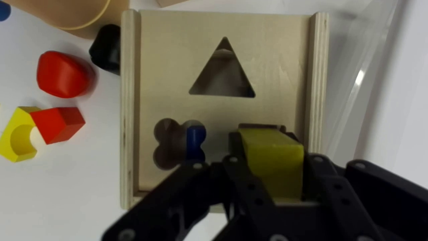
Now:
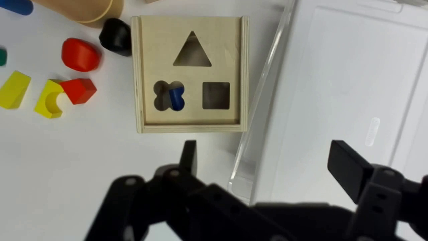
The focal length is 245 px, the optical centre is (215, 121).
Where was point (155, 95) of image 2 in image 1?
[157, 143]
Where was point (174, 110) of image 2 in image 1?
hidden
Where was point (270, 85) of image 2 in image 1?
[351, 131]
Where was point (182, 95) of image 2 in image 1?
[201, 145]
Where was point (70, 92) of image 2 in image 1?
[43, 128]
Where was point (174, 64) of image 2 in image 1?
[190, 92]
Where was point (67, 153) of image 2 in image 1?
[38, 208]
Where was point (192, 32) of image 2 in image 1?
[224, 39]
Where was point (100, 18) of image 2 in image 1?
[91, 24]
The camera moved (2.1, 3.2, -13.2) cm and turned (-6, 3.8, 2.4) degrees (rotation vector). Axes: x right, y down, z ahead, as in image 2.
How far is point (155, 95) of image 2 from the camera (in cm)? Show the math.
Same point in image 1: (157, 143)
Lens distortion: small
Corrected for the turn = (157, 143) rotated by (6, -3.8, -2.4) degrees = (140, 120)
Shift in y = 120 - 95 = 25 px
Pixels from centre = 120 - 121 = -1 px
Depth = (focal length · move down - pixels from centre · move ahead) / shift = (245 · 3.2 - (-1) · (-13.2)) / 25 = (784 - 13.2) / 25 = 770.8 / 25 = 30.8 cm
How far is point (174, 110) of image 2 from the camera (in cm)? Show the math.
Same point in image 1: hidden, so can't triangulate
Depth ≈ 31.6 cm
